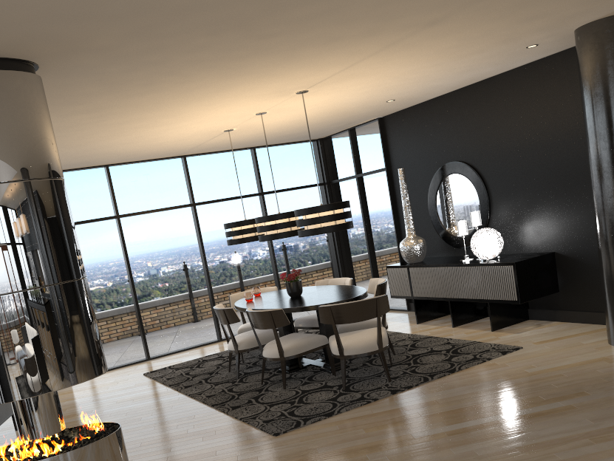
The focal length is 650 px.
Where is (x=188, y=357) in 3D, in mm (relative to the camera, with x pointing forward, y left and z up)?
(8741, 1623, -1719)

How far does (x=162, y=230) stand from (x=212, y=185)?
102 cm

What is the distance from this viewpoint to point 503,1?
444cm

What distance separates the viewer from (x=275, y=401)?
5.77 meters

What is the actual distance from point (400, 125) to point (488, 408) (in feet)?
16.5

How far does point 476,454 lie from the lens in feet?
12.7

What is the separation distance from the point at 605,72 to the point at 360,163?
4.61 m

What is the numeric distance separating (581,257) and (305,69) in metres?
3.49

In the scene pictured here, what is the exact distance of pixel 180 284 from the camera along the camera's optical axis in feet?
30.7

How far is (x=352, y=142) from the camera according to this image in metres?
9.85

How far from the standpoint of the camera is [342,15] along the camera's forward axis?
4.08 metres

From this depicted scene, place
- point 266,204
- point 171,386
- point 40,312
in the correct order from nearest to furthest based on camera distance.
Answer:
point 40,312 < point 171,386 < point 266,204

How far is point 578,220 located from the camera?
6.70 m

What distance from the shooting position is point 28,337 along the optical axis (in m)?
3.57

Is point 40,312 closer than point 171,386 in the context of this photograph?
Yes

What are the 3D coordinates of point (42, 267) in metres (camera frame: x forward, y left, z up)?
(3.65, 1.48, -0.21)

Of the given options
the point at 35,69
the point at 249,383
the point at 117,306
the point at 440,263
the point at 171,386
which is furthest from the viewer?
the point at 117,306

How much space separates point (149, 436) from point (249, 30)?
11.1 feet

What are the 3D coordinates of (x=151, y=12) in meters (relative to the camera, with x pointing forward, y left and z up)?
(3.41, 0.78, 1.07)

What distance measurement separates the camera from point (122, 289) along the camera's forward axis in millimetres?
8953

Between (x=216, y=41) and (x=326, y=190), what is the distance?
645 cm

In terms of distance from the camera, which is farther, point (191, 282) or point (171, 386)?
point (191, 282)

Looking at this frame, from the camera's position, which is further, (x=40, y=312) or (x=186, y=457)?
(x=186, y=457)
